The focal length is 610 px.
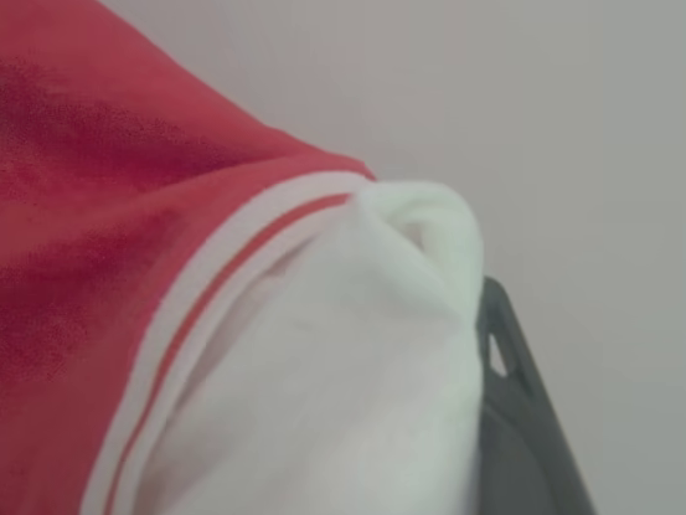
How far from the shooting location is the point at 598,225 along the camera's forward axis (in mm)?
277

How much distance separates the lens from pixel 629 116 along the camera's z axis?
25.3 cm

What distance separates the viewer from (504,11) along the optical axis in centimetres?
25.0

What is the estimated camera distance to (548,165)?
0.891ft
